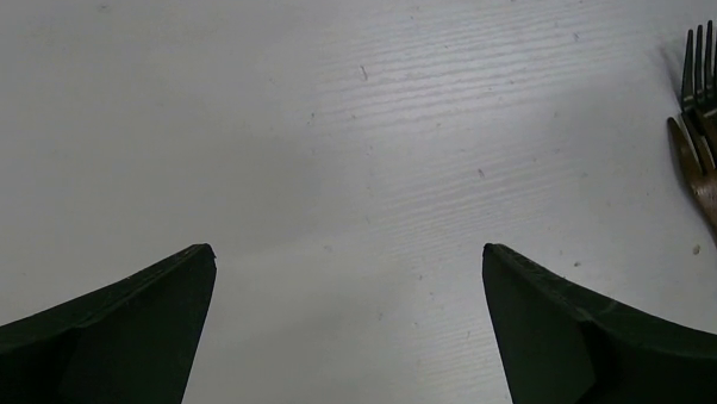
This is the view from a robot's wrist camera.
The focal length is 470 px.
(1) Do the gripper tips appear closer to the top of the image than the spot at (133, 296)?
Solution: yes
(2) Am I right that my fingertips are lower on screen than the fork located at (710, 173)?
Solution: yes
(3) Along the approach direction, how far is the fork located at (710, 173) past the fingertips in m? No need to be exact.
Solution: 0.09 m
